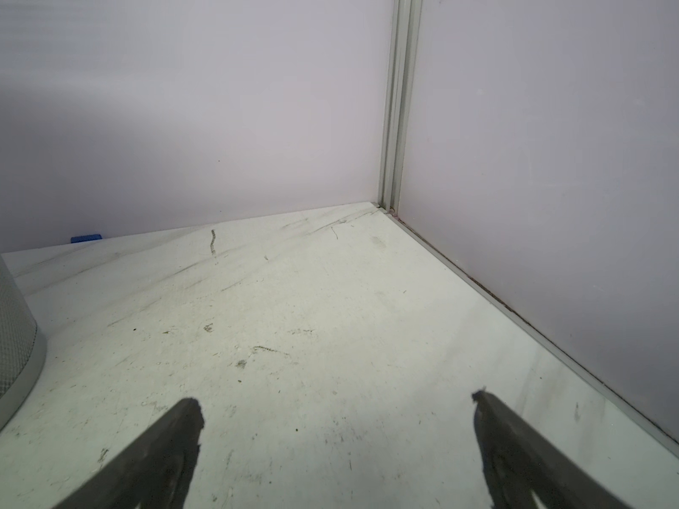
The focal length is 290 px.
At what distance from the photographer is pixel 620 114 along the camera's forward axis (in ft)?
0.79

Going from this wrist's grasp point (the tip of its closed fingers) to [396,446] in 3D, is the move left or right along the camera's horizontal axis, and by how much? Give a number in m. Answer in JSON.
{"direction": "right", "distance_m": 0.040}

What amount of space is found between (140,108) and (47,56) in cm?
9.7

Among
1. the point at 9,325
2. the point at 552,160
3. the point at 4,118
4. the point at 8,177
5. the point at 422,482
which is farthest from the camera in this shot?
the point at 8,177

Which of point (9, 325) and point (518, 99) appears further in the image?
point (518, 99)

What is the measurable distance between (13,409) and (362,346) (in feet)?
0.84

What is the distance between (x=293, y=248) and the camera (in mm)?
392

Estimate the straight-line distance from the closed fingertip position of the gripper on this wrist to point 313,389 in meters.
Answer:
0.14

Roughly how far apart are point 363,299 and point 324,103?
1.053 feet

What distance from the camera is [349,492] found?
0.17 metres

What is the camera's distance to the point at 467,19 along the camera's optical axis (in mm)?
355

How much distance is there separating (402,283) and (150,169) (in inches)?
15.35

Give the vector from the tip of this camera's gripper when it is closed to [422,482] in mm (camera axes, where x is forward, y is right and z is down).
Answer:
(81, 53, 80)

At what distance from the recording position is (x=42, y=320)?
0.27m

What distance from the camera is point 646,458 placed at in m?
0.19

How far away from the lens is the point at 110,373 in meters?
0.23

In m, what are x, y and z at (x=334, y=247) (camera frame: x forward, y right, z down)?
(0.395, -0.008, -0.009)

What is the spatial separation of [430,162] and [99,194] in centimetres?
50.4

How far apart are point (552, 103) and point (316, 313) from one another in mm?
308

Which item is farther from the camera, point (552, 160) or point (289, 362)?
point (552, 160)

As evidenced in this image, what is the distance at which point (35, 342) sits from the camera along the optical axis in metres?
0.23

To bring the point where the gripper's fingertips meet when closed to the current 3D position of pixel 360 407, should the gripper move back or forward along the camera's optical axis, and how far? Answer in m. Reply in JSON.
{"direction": "forward", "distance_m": 0.116}

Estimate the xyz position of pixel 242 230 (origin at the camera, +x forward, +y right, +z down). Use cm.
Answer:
(43.0, -14.8, -3.5)

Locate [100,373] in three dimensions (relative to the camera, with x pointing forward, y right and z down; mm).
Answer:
(227, -193, 89)

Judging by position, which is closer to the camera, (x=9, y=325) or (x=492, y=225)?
(x=9, y=325)

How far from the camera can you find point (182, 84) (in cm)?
38.0

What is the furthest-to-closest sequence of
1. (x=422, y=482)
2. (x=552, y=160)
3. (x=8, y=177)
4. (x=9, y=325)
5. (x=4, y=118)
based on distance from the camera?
(x=8, y=177) → (x=4, y=118) → (x=552, y=160) → (x=9, y=325) → (x=422, y=482)
